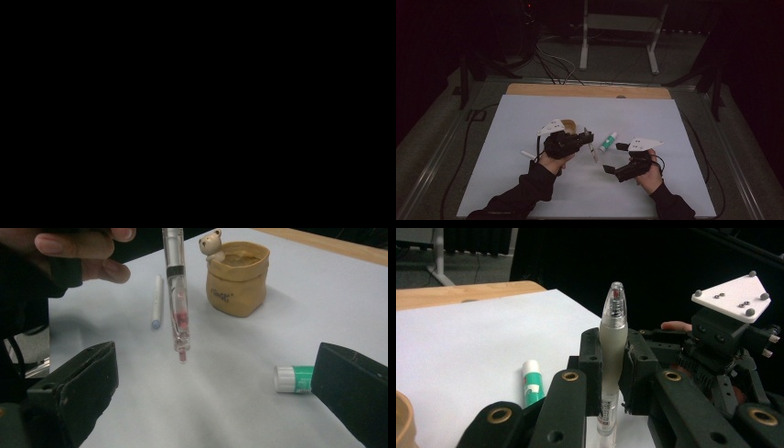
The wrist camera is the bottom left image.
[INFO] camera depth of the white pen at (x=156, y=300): 32 centimetres
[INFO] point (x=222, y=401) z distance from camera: 20 centimetres
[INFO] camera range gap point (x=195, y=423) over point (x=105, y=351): 11 centimetres
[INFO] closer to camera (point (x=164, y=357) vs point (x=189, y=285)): point (x=164, y=357)
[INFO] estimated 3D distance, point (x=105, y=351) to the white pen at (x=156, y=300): 25 centimetres
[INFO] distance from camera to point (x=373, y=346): 21 centimetres
